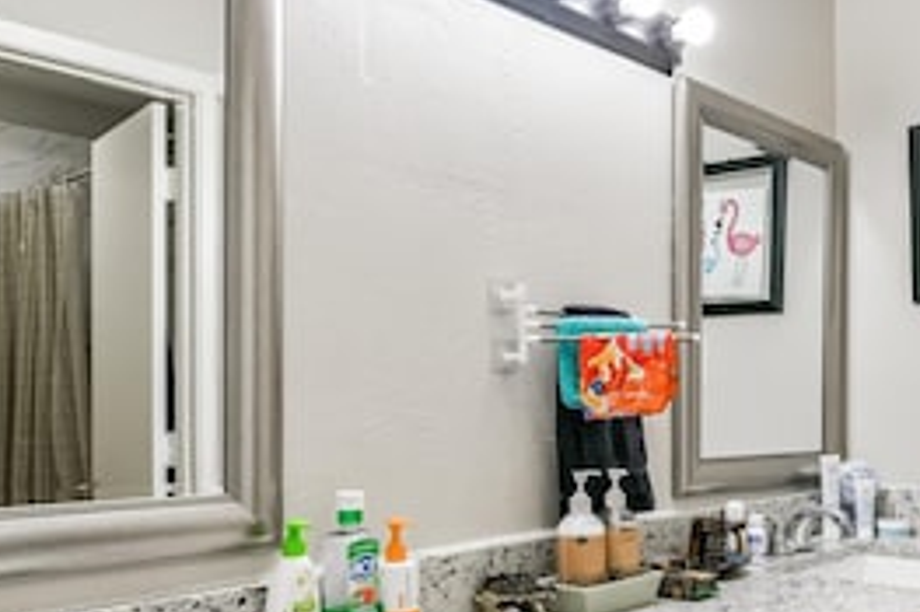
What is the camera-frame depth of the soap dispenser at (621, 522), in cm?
157.1
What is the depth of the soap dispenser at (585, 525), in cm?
151.1
